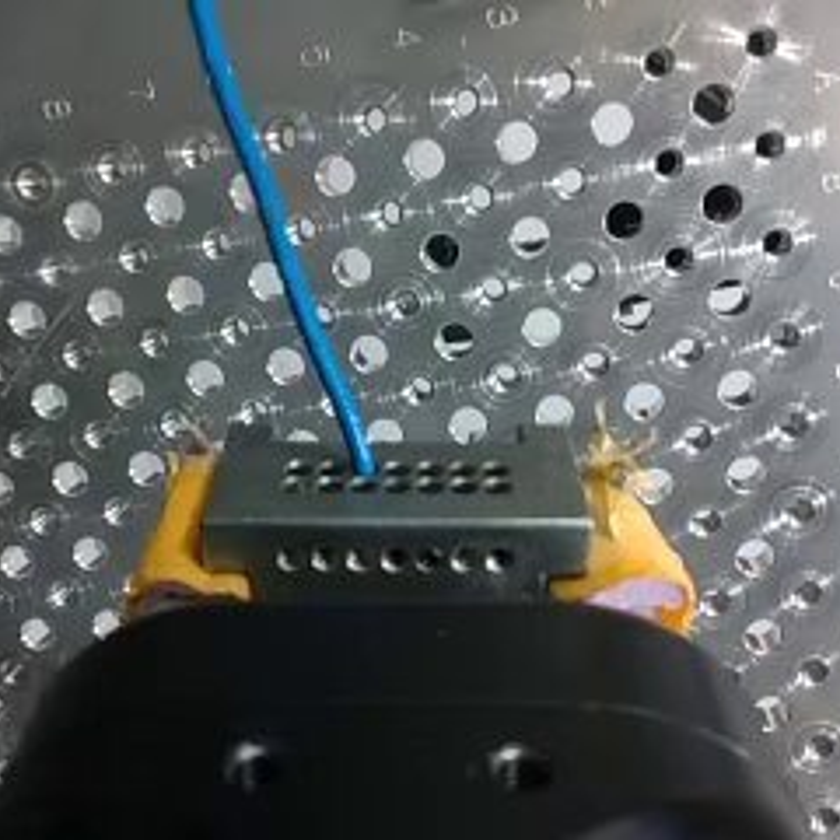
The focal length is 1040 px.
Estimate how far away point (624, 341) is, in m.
0.234
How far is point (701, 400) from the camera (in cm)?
23.5
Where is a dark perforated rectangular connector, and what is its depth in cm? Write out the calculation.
Location: (460, 526)
Opposite edges: (203, 526), (585, 513)
Span in the image = √((585 - 203)² + (526 - 513)²) = 382 px
True span ≈ 4.1 cm
Distance from the camera = focal length · true span / span in the image = 1040 · 4.1 / 382 = 11.2 cm
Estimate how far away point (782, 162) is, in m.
0.219
